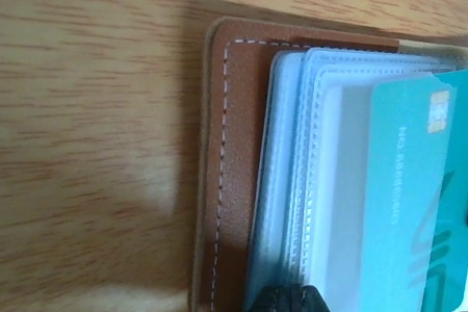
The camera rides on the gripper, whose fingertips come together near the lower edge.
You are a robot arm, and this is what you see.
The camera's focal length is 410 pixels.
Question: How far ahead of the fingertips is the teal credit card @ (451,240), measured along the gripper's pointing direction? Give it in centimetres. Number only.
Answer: 3.6

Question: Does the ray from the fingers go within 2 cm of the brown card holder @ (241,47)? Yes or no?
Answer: no

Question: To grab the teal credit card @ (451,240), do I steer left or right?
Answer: right

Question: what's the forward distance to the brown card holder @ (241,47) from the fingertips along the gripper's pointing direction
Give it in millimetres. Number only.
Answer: 9

